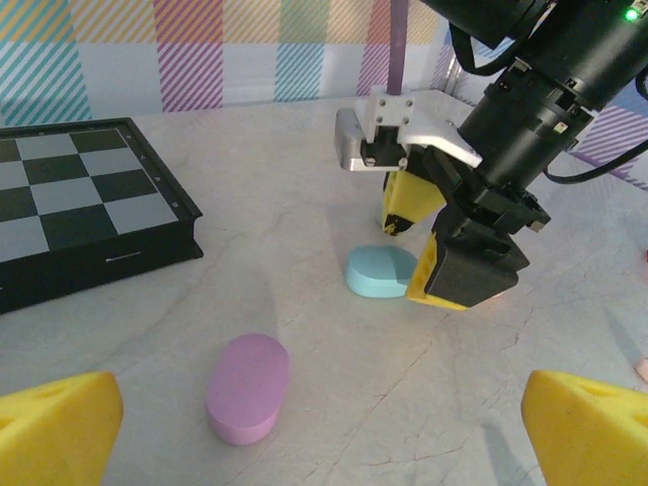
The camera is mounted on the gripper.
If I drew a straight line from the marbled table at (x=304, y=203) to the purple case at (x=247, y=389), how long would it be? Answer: Close to 9.0 in.
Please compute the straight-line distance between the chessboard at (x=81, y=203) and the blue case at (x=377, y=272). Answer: The distance is about 8.7 in.
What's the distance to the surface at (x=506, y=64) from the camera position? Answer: That's 9.1 in.
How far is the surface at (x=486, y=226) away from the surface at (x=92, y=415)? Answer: I'd say 8.0 in.
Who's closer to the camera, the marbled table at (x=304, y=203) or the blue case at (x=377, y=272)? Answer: The blue case, it seems.
